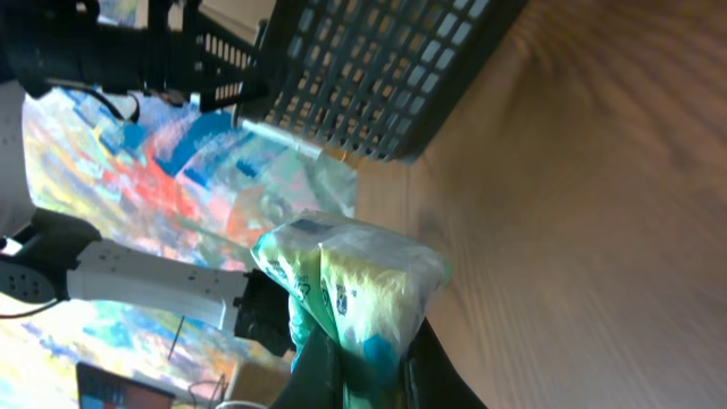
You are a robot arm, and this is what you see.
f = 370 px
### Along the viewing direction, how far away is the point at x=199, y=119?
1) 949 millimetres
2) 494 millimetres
1) 949 millimetres

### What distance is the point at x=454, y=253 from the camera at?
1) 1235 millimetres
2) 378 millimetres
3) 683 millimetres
2) 378 millimetres

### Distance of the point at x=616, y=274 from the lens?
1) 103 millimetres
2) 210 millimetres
2) 210 millimetres

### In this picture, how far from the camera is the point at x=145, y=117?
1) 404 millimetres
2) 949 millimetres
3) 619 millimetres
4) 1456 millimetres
2) 949 millimetres

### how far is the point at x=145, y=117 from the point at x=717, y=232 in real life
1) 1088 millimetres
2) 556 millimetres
1) 1088 millimetres

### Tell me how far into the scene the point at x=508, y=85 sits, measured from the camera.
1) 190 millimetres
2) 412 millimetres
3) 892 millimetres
2) 412 millimetres

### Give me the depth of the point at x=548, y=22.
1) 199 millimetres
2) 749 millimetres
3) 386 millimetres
3) 386 millimetres

